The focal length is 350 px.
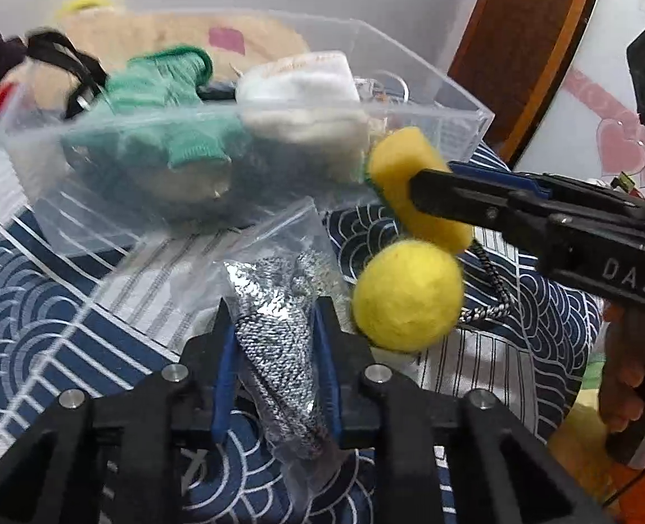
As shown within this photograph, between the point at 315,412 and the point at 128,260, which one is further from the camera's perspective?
the point at 128,260

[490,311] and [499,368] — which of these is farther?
[490,311]

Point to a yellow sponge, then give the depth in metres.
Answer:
(396, 159), 0.141 metres

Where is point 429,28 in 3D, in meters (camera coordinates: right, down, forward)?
(0.736, -1.443, 1.760)

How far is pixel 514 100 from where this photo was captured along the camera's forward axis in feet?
5.458

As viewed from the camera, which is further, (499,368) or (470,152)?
(470,152)

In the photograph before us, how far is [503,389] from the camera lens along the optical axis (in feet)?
0.504

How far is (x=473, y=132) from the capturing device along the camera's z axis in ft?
0.626

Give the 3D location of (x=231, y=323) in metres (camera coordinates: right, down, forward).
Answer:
(-0.028, 0.019, 0.104)

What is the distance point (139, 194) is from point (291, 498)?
0.134 meters

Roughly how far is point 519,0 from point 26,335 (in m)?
2.431

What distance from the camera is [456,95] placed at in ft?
0.646

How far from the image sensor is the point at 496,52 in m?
1.660

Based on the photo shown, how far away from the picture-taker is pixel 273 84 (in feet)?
0.523

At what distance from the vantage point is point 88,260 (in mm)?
137

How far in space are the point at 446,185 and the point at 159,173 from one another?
0.378ft

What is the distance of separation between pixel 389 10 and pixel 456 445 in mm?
2090

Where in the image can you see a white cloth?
(306, 100)

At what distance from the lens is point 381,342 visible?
14.2cm

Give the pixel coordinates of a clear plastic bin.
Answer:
(419, 72)

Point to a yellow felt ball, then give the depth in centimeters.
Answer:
(407, 297), 13.0 centimeters
